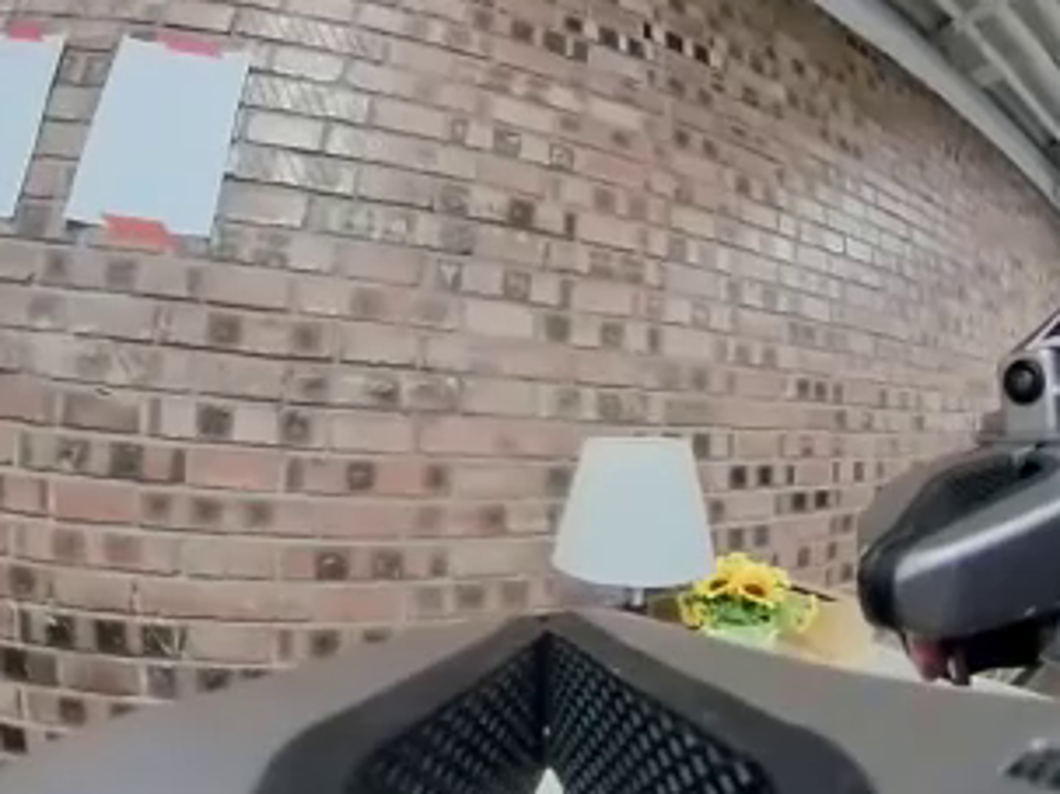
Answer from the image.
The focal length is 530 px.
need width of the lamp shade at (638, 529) Maybe 17.4 centimeters.
